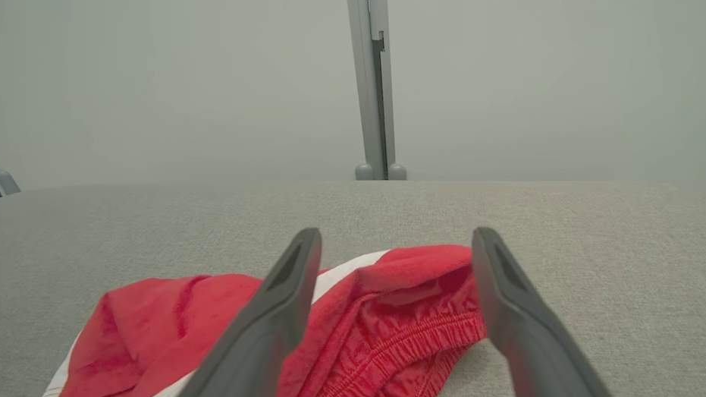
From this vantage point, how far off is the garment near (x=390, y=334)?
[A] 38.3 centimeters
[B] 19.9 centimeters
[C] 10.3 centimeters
B
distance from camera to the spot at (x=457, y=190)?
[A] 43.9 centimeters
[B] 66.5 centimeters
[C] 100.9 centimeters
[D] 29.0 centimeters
A
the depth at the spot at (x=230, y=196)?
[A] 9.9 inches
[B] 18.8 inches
B
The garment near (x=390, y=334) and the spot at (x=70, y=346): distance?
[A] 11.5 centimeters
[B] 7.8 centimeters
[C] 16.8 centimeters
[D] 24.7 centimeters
D
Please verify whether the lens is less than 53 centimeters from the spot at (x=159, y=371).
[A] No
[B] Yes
B
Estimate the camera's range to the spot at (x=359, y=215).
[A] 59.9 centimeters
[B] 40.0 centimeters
B
